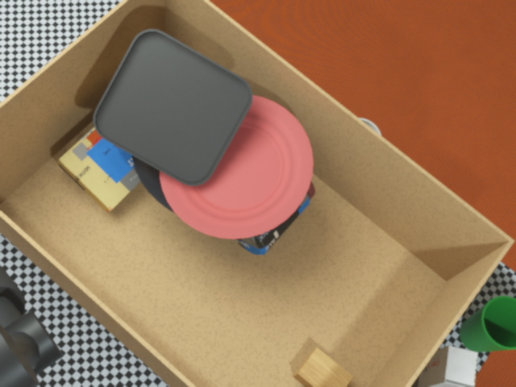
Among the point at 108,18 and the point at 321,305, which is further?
the point at 321,305

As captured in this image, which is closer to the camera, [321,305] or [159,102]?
[159,102]

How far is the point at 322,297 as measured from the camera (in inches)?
40.75

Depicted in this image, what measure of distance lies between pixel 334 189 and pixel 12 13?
616 mm

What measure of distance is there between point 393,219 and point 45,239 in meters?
0.52

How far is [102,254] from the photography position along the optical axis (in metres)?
1.02

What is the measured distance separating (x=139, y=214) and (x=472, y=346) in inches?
21.08

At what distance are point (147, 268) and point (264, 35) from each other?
4.150ft

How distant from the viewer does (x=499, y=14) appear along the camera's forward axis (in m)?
2.25

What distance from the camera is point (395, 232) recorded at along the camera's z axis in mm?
1062

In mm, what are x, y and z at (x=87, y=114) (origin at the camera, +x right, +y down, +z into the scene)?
(-266, -123, 1066)

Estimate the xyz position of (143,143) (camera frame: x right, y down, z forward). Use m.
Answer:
(-0.156, -0.069, 0.931)

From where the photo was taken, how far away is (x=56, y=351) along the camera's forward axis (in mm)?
681

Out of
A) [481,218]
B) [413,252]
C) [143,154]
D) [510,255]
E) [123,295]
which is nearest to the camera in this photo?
[481,218]

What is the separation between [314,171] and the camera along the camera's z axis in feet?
3.60

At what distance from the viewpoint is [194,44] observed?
3.471 feet

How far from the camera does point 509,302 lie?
38.13 inches

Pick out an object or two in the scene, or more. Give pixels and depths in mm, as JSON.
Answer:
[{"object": "plate", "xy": [249, 177], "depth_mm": 942}, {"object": "cup", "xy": [495, 325], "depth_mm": 1030}]
